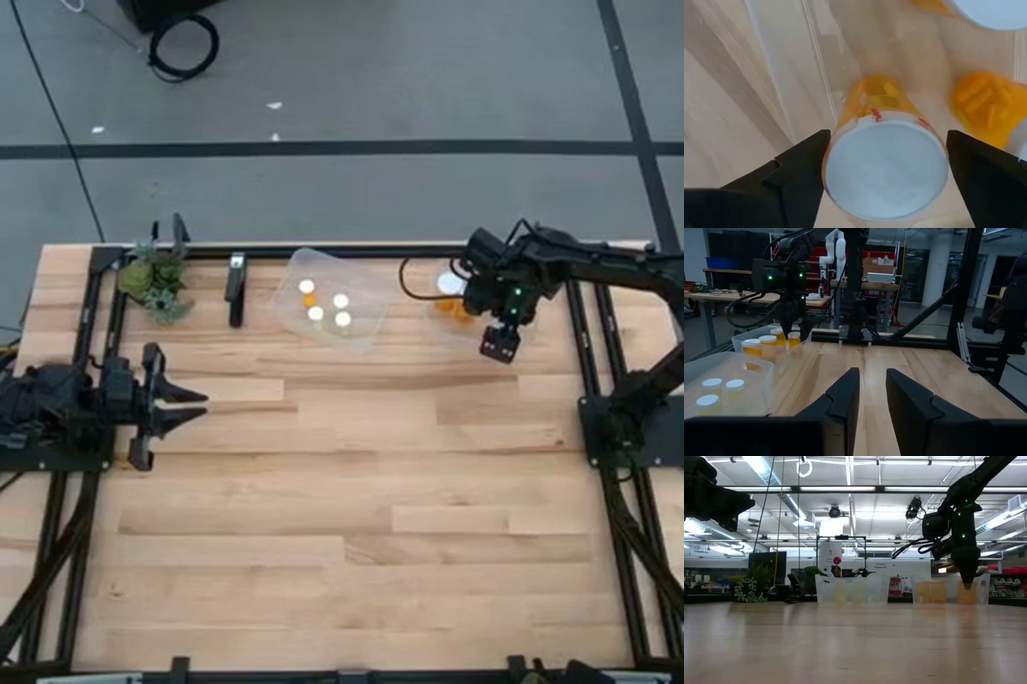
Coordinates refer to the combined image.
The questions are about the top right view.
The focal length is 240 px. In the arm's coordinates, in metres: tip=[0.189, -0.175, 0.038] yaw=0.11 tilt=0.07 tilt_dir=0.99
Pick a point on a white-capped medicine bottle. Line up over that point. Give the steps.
White-capped medicine bottle: at (883, 163)
Where the gripper would land: (892, 138)
Offset right in the picture ≈ -0.007 m
Offset up in the picture ≈ 0.003 m
Picture right, in the arm's axes = (cos(yaw), sin(yaw)) = (cos(0.11), sin(0.11)) = (0.994, 0.110)
Picture up, in the arm's axes = (-sin(yaw), cos(yaw)) = (-0.110, 0.994)
Move = offset right × picture right + offset up × picture up = -0.007 × (0.994, 0.110) + 0.003 × (-0.110, 0.994) = (-0.007, 0.002) m
New position = tip + move = (0.189, -0.175) + (-0.007, 0.002) = (0.182, -0.173) m
Length of the move = √((-0.007)² + 0.002²) = 0.007 m
Lined up already (within 0.02 m)? 0.007 < 0.02, so yes
